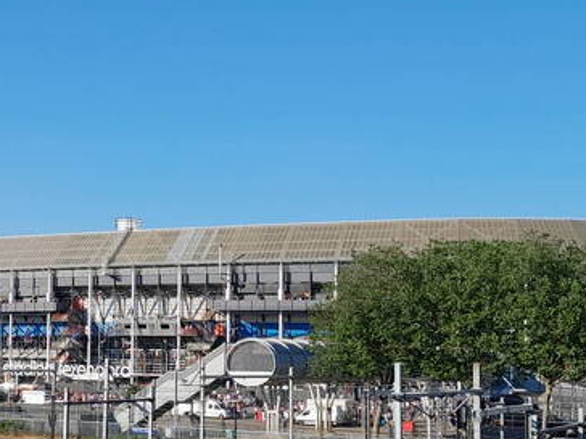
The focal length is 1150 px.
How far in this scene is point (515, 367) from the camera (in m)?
55.1

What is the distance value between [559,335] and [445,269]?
7.46 metres

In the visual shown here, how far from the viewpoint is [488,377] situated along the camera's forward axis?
52.9 meters

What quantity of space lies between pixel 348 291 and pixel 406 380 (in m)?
6.58

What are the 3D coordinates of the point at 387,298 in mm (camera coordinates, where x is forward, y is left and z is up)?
(54974, -4320, -3753)

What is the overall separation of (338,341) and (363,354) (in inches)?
85.7

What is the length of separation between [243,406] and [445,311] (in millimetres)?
26748

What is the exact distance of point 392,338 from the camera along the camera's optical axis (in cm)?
5369

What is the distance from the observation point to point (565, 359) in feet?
171

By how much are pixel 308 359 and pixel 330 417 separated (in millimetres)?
4416

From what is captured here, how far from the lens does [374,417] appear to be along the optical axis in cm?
5962

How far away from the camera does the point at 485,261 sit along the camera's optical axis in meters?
57.0

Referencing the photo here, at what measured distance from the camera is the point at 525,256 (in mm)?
57092

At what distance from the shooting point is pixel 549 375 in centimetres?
5284

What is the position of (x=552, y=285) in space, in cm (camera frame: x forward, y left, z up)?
(5511, -1180, -313)

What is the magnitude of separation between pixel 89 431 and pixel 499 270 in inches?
970

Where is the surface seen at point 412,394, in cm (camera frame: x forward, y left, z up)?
(2801, -282, -422)

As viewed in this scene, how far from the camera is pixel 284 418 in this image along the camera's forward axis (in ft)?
231
